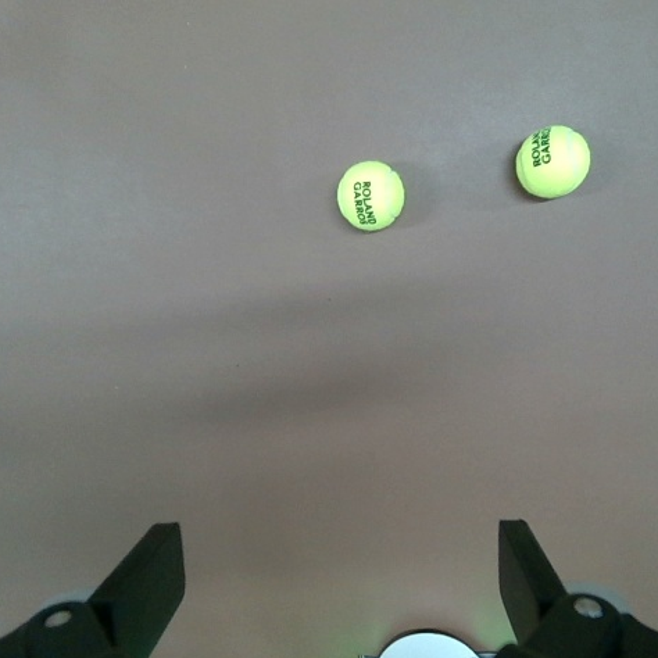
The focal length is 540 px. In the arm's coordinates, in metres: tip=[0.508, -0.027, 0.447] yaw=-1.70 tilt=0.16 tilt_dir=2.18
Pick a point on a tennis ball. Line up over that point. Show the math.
Tennis ball: at (554, 156)
Going straight down, the gripper lands at: (410, 299)
Offset right in the picture ≈ 0.135 m
Offset up in the picture ≈ 0.145 m
Picture right, in the arm's axes = (cos(yaw), sin(yaw)) = (cos(-1.70), sin(-1.70)) = (-0.129, -0.992)
Picture up, in the arm's axes = (-sin(yaw), cos(yaw)) = (0.992, -0.129)
Move = offset right × picture right + offset up × picture up = 0.135 × (-0.129, -0.992) + 0.145 × (0.992, -0.129) = (0.126, -0.153) m
Target = tip + move = (0.508, -0.027) + (0.126, -0.153) = (0.634, -0.180) m
Distance to move = √(0.126² + (-0.153)²) = 0.198 m
Lined up already (within 0.02 m)? 0.198 ≥ 0.02, so no
